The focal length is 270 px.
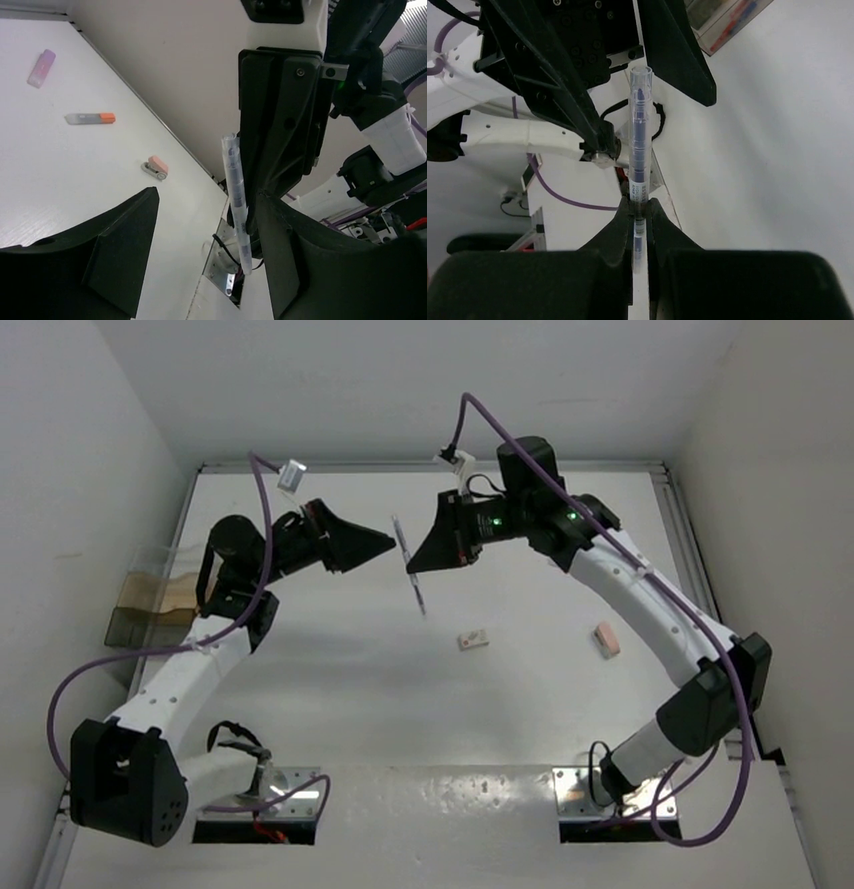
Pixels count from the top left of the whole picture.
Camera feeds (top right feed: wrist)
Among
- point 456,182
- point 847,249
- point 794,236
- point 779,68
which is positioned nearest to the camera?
point 847,249

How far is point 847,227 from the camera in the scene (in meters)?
0.332

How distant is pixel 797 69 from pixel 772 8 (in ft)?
0.437

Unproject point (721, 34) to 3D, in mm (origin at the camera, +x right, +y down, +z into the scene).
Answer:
(159, -248, 522)

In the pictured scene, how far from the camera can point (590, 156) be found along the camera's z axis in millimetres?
512

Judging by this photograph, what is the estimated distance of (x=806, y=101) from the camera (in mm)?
395

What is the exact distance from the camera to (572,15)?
0.163 m

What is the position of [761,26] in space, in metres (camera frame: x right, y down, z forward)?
(0.216, -0.240, 0.470)

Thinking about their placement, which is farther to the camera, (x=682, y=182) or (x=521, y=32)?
(x=682, y=182)

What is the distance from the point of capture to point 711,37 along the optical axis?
0.538 meters

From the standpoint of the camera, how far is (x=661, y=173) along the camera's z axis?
22.58 inches

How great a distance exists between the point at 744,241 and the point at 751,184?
93 mm

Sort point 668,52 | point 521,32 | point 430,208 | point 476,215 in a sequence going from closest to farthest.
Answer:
point 521,32
point 668,52
point 430,208
point 476,215

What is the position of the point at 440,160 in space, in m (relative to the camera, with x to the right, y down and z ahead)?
(-0.326, 0.001, 0.436)

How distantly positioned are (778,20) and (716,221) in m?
0.362

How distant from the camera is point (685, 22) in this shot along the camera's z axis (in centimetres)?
14.1

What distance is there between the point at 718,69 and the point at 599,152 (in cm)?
28.1

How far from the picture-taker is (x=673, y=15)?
0.459 ft

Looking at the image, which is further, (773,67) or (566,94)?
(773,67)

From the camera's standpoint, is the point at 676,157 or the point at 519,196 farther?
the point at 519,196

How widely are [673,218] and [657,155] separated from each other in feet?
0.473

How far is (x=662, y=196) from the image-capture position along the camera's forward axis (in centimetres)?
55.4

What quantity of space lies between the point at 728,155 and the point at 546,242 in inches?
25.89
